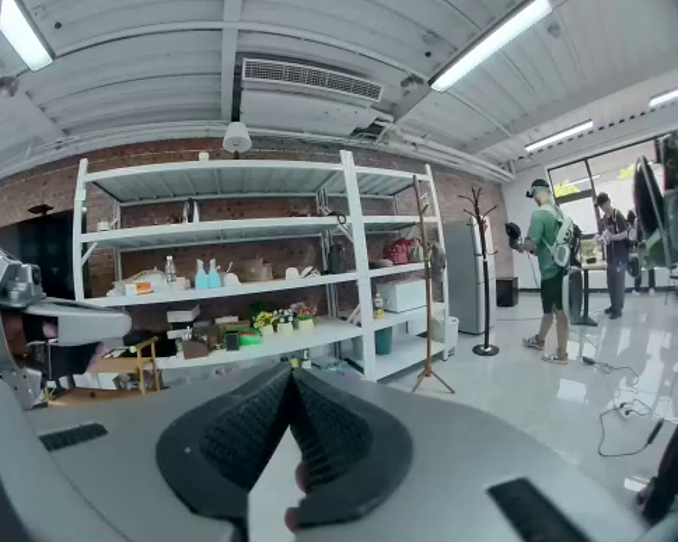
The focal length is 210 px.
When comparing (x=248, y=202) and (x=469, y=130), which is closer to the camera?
(x=248, y=202)

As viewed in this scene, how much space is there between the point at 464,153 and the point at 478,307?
7.168 ft

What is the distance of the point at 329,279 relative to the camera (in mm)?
1463

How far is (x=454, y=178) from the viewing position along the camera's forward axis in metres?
3.350

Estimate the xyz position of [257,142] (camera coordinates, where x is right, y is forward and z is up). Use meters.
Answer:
(-0.793, 1.852, 1.332)

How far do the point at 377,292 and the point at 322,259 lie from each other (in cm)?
62.3

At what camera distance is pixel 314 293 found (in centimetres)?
212.1

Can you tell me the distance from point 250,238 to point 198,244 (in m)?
0.473

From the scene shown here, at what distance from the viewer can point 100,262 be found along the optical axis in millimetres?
1154

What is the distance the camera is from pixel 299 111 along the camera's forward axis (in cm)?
163.8

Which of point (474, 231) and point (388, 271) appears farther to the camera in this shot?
point (474, 231)

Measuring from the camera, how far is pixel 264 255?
188.2cm

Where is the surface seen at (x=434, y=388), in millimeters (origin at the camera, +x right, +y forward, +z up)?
(823, 1625, -962)

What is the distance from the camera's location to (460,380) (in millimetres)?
1680

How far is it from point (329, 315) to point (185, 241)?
147.5 centimetres

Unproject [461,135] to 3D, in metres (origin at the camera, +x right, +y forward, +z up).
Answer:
(2.013, 2.896, 2.088)

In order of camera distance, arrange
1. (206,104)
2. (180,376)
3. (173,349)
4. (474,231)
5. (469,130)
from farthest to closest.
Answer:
(469,130) → (474,231) → (206,104) → (180,376) → (173,349)

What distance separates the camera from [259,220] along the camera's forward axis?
1248 mm

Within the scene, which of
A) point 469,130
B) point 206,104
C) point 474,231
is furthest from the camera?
point 469,130

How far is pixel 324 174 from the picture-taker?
1.658 metres

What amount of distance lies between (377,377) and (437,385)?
53.9 cm

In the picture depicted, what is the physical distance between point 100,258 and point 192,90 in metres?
1.793

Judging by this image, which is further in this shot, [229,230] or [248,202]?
[248,202]
